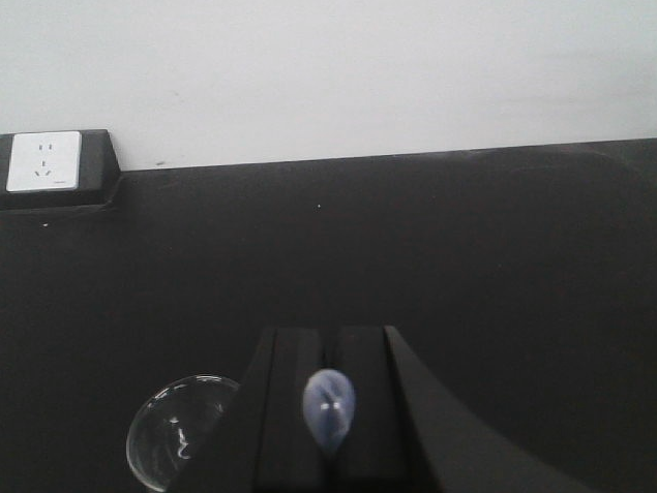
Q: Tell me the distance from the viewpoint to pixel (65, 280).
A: The depth is 0.547 m.
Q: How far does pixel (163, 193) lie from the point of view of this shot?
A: Estimated at 0.686 m.
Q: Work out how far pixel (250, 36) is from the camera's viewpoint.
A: It's 0.639 m away.
